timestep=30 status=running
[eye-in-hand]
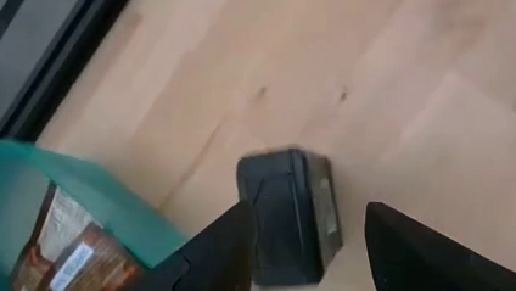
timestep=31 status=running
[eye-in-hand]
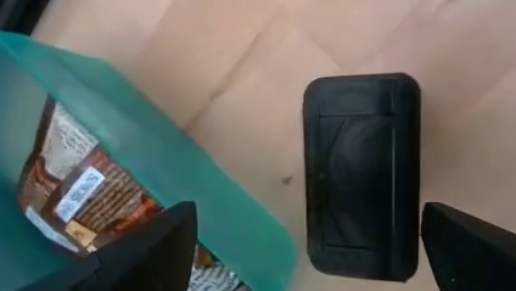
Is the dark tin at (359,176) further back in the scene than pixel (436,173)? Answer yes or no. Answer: no
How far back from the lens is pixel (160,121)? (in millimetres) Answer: approx. 205 mm
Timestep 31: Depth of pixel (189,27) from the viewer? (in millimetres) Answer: approx. 204 mm
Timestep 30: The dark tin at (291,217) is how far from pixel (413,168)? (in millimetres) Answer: approx. 99 mm
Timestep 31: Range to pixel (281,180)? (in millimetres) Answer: approx. 198 mm
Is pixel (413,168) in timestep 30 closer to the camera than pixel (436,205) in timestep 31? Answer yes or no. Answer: no
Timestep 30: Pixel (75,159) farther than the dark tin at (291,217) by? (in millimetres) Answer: approx. 108 mm
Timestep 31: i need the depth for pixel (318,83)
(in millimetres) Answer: approx. 106 mm
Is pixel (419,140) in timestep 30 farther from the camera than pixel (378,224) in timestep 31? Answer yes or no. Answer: yes
